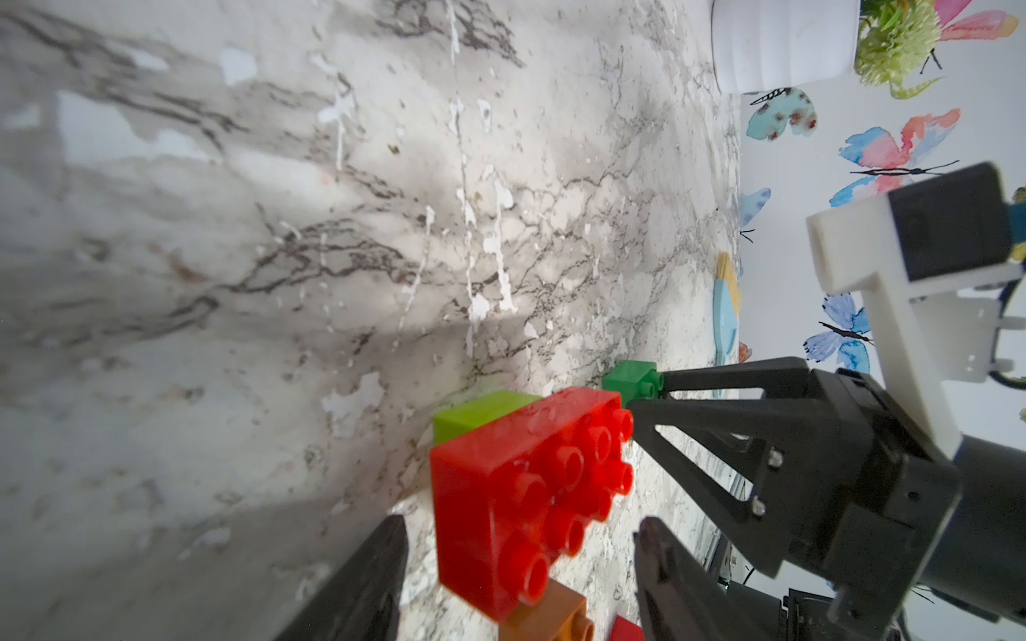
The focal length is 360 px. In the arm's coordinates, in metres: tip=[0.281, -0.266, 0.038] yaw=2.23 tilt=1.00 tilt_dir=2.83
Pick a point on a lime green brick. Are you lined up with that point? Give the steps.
Lime green brick: at (472, 415)
Going straight down, the gripper lands at: (517, 530)
Error right in the picture ~ -0.003 m
Error up in the picture ~ 0.027 m
Picture right, in the arm's axes = (cos(yaw), sin(yaw)) = (cos(2.23), sin(2.23)) = (-0.612, 0.790)
Picture up, in the arm's axes = (-sin(yaw), cos(yaw)) = (-0.790, -0.612)
Move = error right * picture right + error up * picture up = -0.003 * (-0.612, 0.790) + 0.027 * (-0.790, -0.612) = (-0.019, -0.019) m
Goal = tip + move = (0.281, -0.266) + (-0.019, -0.019) = (0.262, -0.285) m
Length of the move = sqrt((-0.019)**2 + (-0.019)**2) = 0.027 m
Lined up (within 0.02 m)? 0.027 >= 0.02, so no
